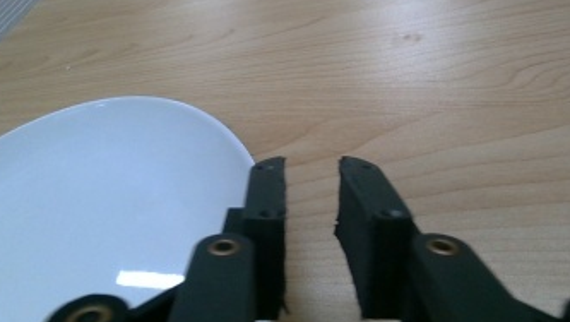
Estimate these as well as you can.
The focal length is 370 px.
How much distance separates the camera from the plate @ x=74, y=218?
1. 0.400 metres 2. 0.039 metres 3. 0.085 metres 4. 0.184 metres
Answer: 4
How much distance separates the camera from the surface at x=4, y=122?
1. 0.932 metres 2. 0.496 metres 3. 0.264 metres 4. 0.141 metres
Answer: 3
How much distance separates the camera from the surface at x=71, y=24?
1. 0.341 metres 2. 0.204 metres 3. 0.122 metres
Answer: 1
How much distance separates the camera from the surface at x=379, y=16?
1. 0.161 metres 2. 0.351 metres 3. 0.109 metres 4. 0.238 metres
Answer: 4
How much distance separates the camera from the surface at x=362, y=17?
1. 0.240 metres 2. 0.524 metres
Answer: 1
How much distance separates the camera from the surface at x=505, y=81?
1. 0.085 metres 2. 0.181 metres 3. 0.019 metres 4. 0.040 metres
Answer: 2
